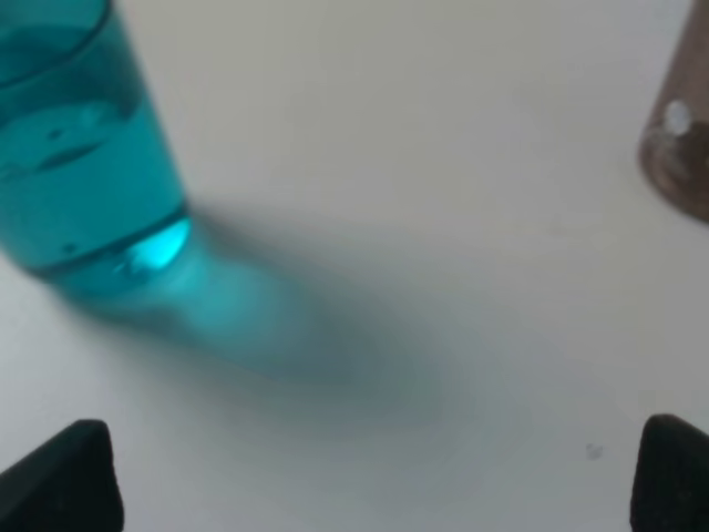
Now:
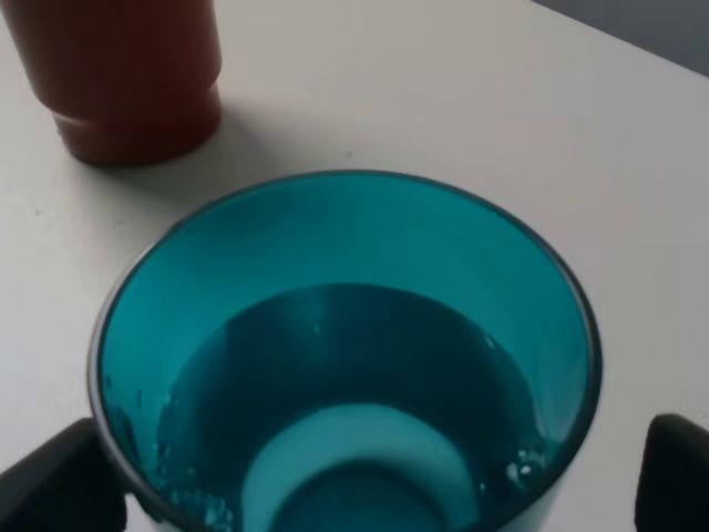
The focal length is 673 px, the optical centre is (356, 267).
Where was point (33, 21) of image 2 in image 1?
out of view
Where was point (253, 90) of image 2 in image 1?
out of view
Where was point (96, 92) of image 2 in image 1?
out of view
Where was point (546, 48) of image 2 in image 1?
out of view
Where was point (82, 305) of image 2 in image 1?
out of view
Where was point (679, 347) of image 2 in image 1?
[319, 66]
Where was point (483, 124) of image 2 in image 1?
out of view
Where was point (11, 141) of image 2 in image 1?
out of view
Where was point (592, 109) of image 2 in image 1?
out of view
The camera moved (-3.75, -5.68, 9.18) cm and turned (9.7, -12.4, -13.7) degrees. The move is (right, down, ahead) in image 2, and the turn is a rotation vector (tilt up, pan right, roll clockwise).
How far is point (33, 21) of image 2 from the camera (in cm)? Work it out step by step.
In image 1: out of view, so can't triangulate
Depth by eye ~ 24.2 cm
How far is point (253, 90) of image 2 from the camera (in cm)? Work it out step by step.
In image 1: out of view, so can't triangulate
Depth by eye ~ 33.3 cm
